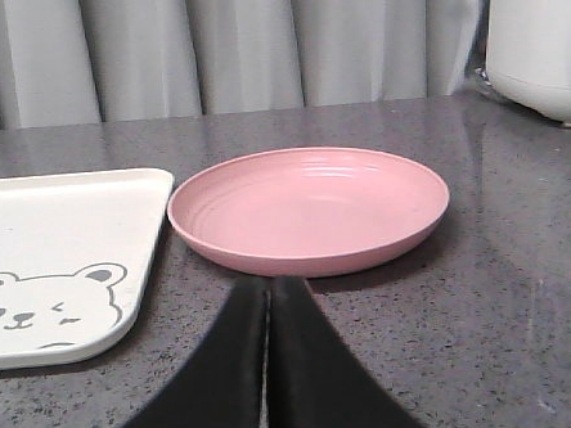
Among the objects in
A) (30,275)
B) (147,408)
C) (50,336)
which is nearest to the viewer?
(147,408)

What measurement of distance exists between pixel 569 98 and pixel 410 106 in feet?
0.654

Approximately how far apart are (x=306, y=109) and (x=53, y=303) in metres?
0.473

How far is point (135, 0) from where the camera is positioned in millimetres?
748

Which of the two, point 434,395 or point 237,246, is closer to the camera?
point 434,395

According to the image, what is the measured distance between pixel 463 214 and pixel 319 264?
6.07 inches

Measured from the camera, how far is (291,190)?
51.6 cm

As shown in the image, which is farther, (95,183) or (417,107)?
(417,107)

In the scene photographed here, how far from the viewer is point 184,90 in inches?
30.93

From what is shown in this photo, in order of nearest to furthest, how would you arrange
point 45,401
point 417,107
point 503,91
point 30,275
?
1. point 45,401
2. point 30,275
3. point 503,91
4. point 417,107

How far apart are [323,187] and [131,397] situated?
0.836 feet

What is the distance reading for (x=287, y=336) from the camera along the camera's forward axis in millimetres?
95

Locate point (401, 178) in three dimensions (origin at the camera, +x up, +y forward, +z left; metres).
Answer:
(0.028, 0.497, -0.090)

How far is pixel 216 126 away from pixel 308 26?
6.72 inches

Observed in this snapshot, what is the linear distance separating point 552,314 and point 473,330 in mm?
46

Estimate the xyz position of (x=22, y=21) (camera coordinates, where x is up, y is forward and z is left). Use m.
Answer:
(0.228, 0.737, 0.310)

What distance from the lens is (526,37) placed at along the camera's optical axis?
25.08 inches

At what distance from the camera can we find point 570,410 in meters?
0.291

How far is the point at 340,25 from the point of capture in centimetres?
77.7

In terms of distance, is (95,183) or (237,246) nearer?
(237,246)

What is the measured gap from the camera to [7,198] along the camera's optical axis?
551mm

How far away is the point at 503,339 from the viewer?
0.339m

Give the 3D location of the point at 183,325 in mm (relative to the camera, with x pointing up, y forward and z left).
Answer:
(-63, 365, 58)
